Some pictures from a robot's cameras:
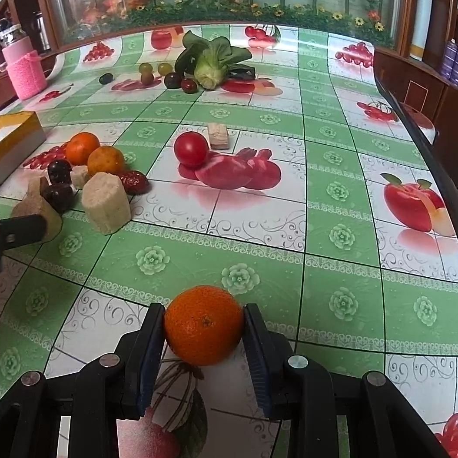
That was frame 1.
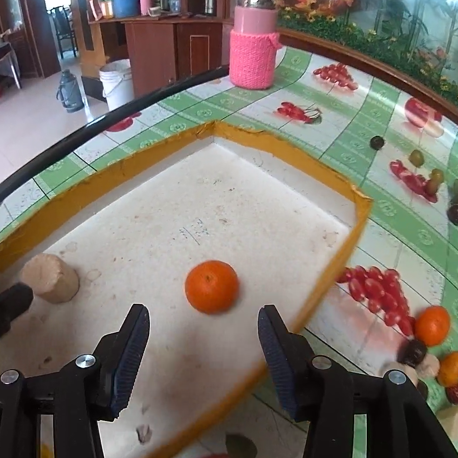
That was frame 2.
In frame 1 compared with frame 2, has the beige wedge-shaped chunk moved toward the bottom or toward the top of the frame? toward the top
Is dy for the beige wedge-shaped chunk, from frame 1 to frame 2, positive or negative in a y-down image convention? positive
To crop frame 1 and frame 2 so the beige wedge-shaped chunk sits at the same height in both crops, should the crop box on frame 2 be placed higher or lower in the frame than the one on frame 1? lower
